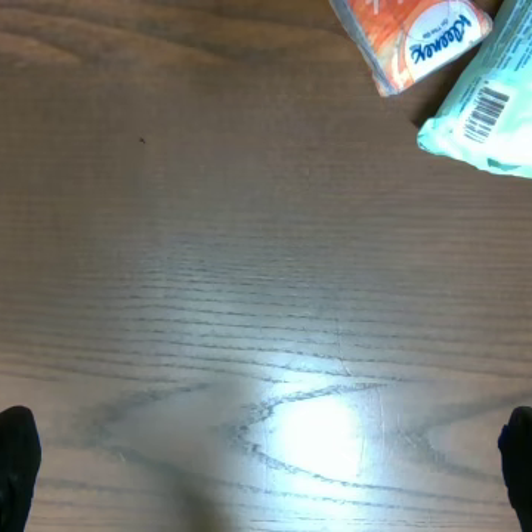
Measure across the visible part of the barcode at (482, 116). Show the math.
True size ≈ 2.3 cm
Edge pixels: (471, 139), (495, 91)
Size in the image = √((495 − 471)² + (139 − 91)²) = 54 px
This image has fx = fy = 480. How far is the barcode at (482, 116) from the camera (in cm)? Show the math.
Depth = focal length × true size ÷ size in the image = 480 × 2.3 ÷ 54 = 20.4 cm
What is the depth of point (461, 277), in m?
0.271
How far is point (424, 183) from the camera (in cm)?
25.8
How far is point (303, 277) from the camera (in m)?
0.272
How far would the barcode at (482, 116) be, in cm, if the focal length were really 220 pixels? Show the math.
Depth = focal length × true size ÷ size in the image = 220 × 2.3 ÷ 54 = 9.4 cm
